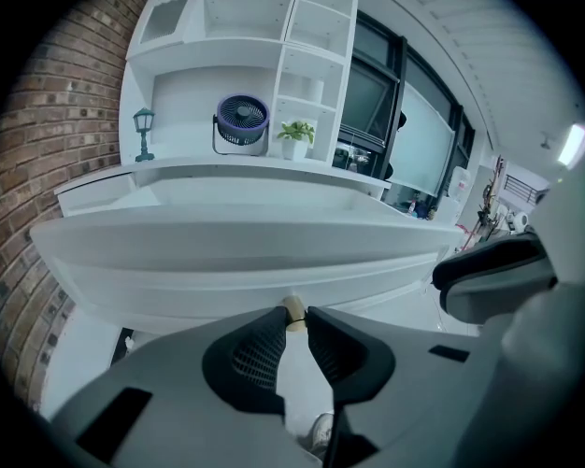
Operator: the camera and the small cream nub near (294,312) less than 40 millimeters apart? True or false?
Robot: False.
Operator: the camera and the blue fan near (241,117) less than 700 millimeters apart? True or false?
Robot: True.
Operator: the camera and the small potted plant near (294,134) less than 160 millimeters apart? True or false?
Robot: False.
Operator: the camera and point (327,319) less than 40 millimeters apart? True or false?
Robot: False.
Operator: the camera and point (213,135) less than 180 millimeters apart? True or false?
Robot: False.
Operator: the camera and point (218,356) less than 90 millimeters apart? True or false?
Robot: True.
